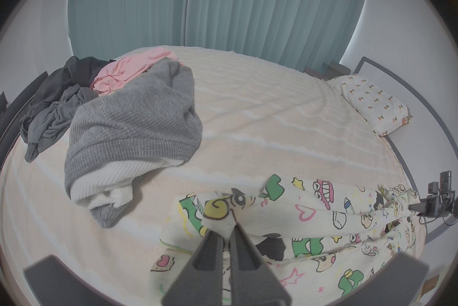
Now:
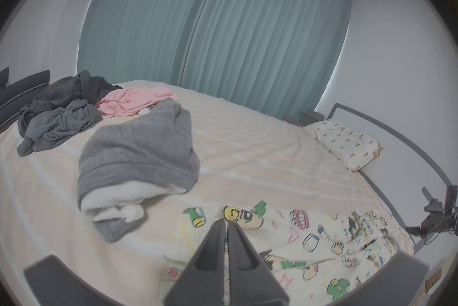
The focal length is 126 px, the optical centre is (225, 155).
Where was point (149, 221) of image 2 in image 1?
[143, 201]
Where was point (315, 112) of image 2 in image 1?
[341, 65]
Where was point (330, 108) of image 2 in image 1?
[357, 61]
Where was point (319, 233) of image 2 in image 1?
[346, 208]
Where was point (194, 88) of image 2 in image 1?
[199, 46]
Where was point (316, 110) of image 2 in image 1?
[341, 62]
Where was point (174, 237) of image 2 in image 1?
[170, 218]
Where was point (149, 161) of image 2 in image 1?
[127, 134]
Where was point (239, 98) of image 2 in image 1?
[252, 50]
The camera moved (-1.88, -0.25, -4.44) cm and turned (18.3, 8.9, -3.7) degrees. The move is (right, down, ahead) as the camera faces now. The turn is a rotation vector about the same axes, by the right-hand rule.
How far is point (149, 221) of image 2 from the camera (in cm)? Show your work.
Same point in image 1: (143, 201)
Lens distortion: too large to triangulate
Estimated depth ~ 12.7 cm
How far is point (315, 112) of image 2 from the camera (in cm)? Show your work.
Same point in image 1: (341, 65)
Lens distortion: too large to triangulate
Estimated depth ~ 133.9 cm
